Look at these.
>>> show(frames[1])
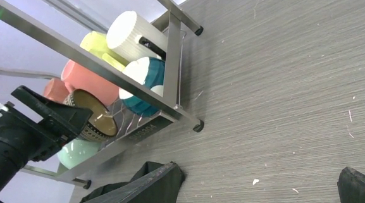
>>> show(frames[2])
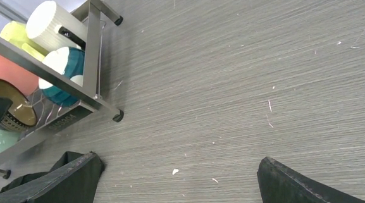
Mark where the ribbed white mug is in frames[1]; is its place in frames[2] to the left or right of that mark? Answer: Left
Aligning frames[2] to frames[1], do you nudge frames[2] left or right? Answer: Right
